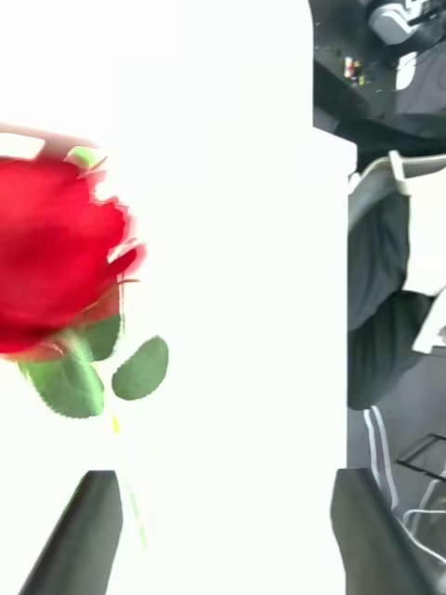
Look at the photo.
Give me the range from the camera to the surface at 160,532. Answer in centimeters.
27.4 cm
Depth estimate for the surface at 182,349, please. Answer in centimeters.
27.0 cm
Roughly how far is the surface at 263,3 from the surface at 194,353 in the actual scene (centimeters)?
31.2 cm
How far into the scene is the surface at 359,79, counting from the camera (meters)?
1.497 m
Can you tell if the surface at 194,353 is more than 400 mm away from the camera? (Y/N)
N
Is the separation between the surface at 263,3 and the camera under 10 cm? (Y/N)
N
